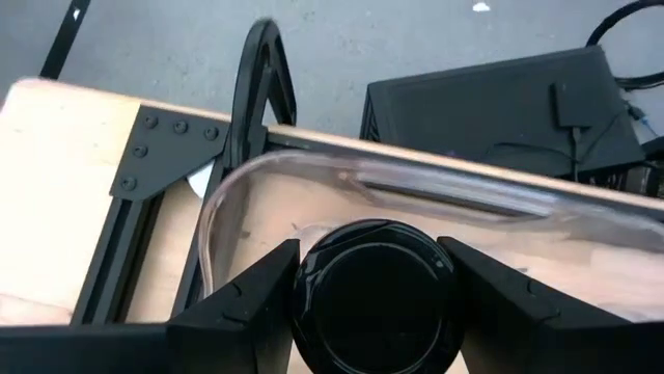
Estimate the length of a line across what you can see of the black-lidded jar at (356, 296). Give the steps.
Actual size ≈ 4.1 cm
Edges: (293, 296), (460, 296)
Apparent size = 460 - 293 = 167 px
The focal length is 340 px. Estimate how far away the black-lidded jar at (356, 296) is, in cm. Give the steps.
Distance from the camera = focal length * actual size / apparent size = 340 * 4.1 / 167 = 8.3 cm
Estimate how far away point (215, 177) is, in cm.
20.1
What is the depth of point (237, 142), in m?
0.184
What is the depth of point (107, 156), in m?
0.221
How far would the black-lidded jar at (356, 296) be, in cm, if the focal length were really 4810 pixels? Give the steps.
Distance from the camera = focal length * actual size / apparent size = 4810 * 4.1 / 167 = 118.1 cm
